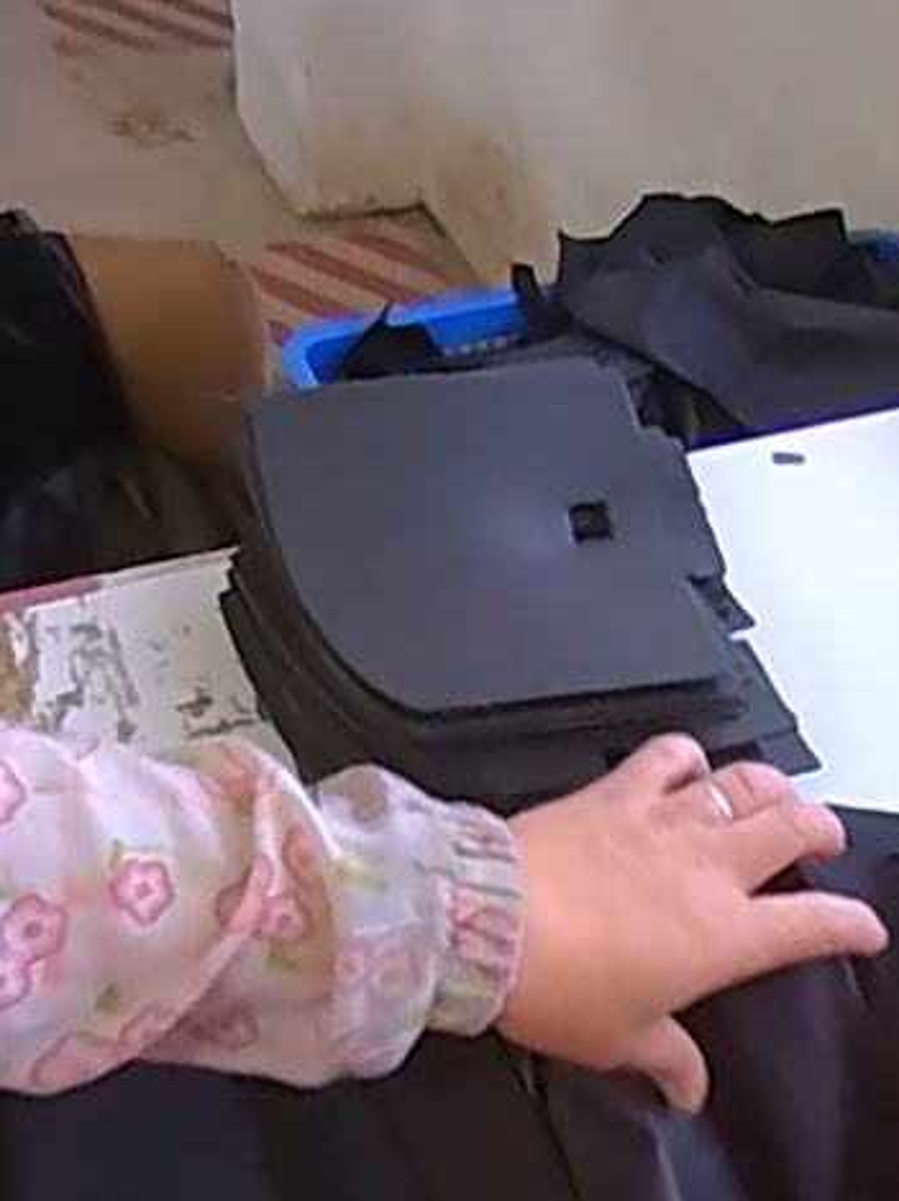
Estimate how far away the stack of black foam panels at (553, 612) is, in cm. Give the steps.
Edge pixels: (237, 647), (751, 651)
Physical size ≈ 23.2 cm
Size in the image = √((751 - 237)² + (651 - 647)²) = 514 px
Focal length ≈ 1460 px
Distance from the camera = focal length × physical size / size in the image = 1460 × 23.2 / 514 = 65.9 cm
